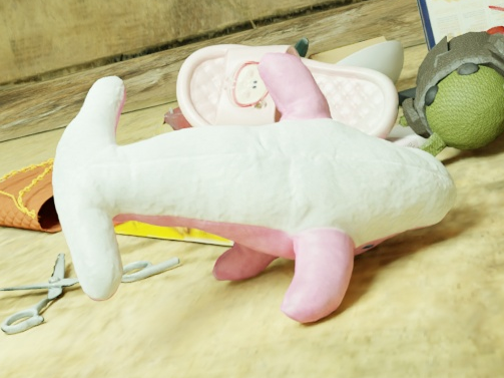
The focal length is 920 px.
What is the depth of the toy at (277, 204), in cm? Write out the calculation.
Opposite edges: (54, 156), (452, 204)
Real size ~ 26.6 cm
Size in pixels = sqrt((452 - 54)**2 + (204 - 156)**2) = 401 px
Distance = focal length * real size / size in pixels = 920 * 26.6 / 401 = 61.0 cm
